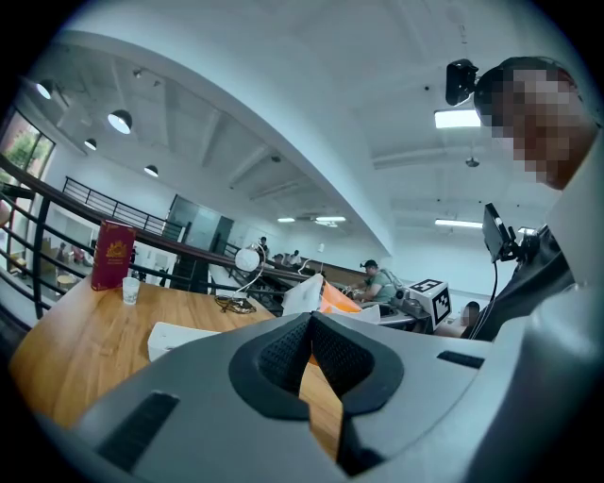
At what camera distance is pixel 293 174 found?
12.646 feet

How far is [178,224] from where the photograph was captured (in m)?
4.534

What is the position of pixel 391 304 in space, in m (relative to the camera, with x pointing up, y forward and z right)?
(-0.128, 0.252, 0.170)

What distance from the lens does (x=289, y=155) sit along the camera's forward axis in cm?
143.3

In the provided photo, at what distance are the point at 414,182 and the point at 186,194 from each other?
24.612ft

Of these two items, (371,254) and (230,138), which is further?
(371,254)

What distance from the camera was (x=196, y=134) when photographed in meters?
2.953

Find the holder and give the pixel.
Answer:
(180, 338)

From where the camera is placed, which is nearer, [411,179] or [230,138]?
[411,179]

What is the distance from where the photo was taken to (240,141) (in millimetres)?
3114

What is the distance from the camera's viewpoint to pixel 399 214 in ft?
12.727

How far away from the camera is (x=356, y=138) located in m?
2.163

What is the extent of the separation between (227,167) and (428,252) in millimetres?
7226

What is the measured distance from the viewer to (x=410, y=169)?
8.060ft

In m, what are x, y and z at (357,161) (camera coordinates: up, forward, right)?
(1.435, 2.288, 0.896)

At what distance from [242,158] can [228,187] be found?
2.050 metres

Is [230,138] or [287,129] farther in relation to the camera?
[230,138]

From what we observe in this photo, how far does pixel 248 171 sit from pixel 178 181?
301.1 cm
